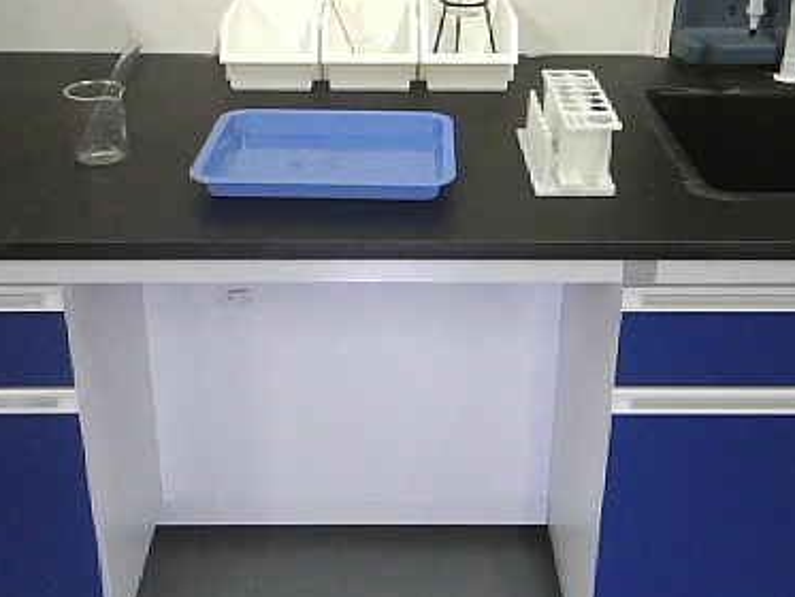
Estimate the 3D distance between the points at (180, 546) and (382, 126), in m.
0.875
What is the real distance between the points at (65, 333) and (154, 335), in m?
0.387
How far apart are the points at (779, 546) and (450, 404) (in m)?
0.546
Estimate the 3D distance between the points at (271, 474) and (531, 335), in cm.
50.6
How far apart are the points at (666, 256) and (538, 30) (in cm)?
72.3
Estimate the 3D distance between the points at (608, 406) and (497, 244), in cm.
30.3
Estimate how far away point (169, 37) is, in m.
1.839
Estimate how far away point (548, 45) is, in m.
1.832
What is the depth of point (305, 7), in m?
1.815
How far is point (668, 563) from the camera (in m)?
1.433
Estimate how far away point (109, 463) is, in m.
1.439
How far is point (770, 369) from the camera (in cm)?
129.6
